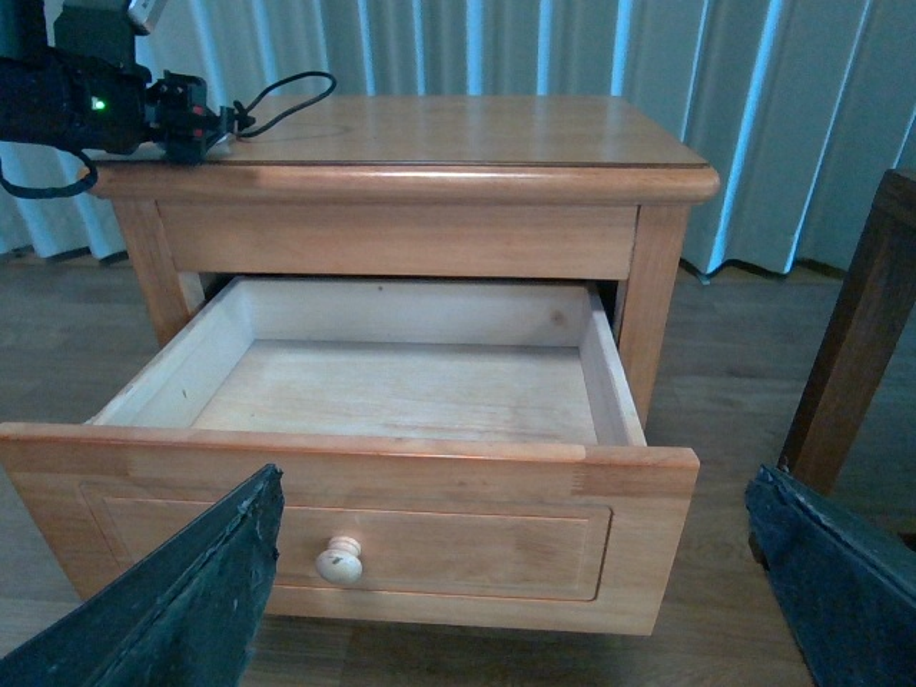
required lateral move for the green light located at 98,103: left
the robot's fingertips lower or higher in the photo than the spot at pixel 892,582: higher
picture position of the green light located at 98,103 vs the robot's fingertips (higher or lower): higher
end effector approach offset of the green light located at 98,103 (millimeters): 319
